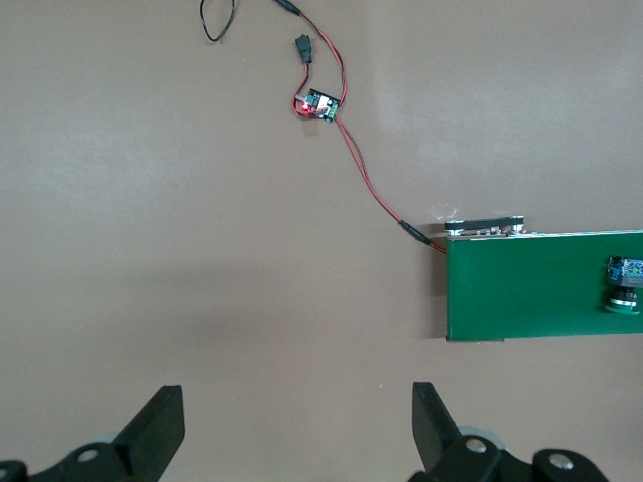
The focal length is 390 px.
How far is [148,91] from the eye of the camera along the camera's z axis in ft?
1.965

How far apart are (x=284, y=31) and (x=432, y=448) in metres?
0.604

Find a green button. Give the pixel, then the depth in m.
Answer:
[623, 287], 0.544 m

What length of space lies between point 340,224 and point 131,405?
48.3 cm

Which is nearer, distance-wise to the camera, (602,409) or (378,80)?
(378,80)

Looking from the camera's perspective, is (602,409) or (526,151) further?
(602,409)

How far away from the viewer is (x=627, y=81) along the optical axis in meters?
0.570

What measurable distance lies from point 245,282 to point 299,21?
0.410 m

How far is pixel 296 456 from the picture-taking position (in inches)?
26.72

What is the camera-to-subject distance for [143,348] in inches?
25.99

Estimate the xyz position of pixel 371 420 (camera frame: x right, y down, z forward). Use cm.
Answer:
(8.0, 29.9, 66.4)

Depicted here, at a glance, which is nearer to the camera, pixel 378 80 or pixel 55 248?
pixel 378 80

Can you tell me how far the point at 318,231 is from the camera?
621 mm

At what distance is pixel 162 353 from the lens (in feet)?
2.165

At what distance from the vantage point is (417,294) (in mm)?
630

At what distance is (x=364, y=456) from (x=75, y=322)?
547 mm

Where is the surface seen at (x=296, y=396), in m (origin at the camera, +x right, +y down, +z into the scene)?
(-0.047, 0.257, 0.662)

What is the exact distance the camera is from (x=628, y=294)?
543 mm
